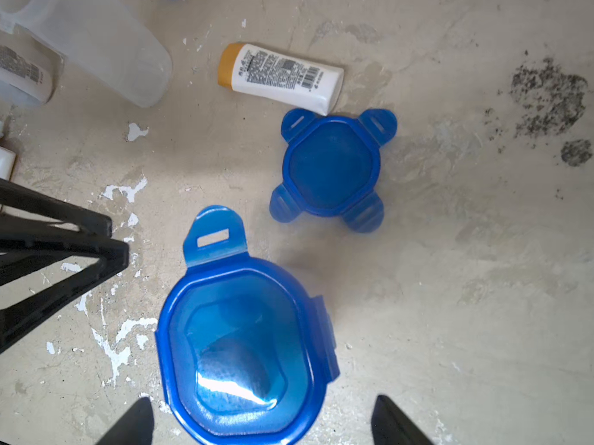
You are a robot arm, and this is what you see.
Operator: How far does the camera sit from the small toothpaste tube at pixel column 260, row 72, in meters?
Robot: 0.270 m
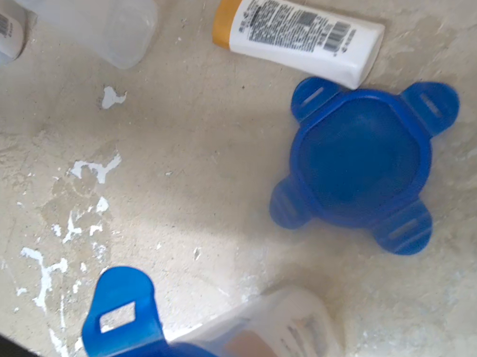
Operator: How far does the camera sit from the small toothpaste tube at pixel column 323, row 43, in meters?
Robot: 0.205 m
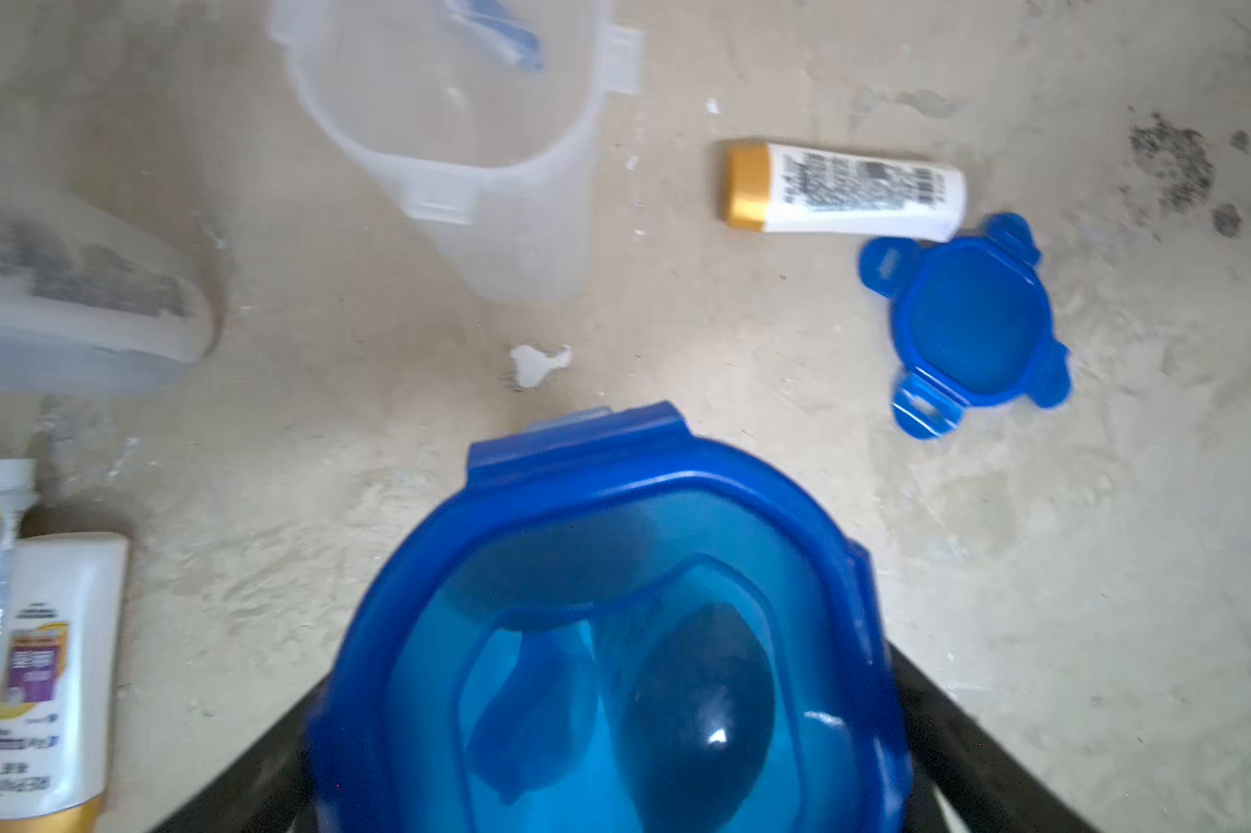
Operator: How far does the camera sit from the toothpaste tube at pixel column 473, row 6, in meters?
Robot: 0.256 m
